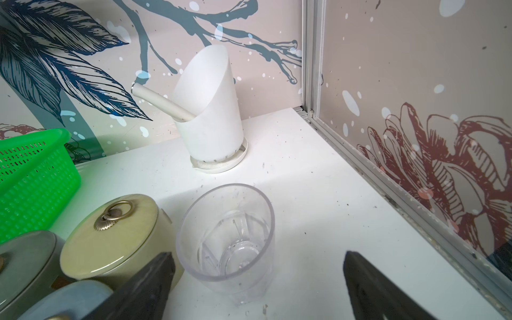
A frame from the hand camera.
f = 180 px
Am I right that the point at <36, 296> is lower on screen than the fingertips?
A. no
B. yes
B
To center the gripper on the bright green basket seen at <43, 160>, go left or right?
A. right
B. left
B
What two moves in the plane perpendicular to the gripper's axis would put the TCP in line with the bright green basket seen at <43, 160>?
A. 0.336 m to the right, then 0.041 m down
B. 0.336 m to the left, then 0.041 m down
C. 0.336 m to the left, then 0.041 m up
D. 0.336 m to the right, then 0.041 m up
B
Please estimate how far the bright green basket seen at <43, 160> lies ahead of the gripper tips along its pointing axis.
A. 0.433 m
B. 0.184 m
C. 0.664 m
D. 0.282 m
B
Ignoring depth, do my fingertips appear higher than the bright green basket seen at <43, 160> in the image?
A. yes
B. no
B
